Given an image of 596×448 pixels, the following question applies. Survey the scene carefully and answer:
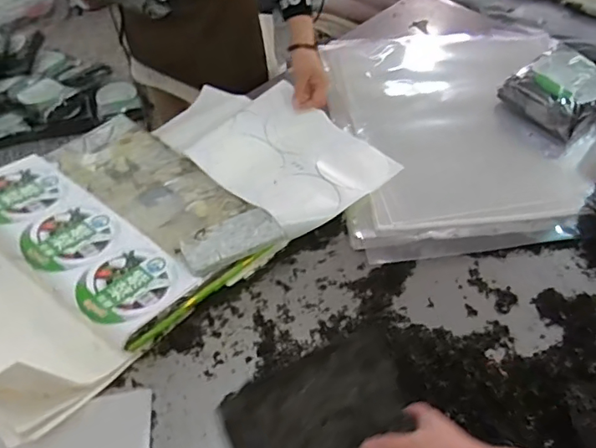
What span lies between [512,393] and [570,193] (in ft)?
1.47

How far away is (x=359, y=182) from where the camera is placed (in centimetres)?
93.8

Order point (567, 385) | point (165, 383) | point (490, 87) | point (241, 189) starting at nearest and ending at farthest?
point (567, 385) → point (165, 383) → point (241, 189) → point (490, 87)

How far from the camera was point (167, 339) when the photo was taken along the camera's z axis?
0.80m

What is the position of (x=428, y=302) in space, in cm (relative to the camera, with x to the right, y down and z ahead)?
(21.0, 12.6, 80.2)

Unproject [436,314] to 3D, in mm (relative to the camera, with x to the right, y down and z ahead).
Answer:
(219, 142, 783)

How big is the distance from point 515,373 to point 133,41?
4.198 ft

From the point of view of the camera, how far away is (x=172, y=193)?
0.95 m

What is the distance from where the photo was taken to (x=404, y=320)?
783 millimetres

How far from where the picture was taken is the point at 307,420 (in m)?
0.53

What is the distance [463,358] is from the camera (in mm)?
716

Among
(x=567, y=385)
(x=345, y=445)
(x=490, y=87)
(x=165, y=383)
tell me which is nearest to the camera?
(x=345, y=445)

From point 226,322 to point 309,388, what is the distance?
0.29 meters

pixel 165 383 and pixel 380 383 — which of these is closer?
pixel 380 383

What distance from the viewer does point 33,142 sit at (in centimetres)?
229.6

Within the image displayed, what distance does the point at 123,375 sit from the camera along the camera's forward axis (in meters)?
0.77

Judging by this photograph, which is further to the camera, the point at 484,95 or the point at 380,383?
the point at 484,95

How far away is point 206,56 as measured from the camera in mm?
1310

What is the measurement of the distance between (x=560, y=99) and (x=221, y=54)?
775mm

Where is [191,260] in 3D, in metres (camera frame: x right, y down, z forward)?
(-0.160, 0.058, 0.836)

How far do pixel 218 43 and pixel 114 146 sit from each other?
1.282 feet

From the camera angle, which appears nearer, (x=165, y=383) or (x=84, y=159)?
(x=165, y=383)

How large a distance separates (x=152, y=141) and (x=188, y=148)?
6.9 centimetres
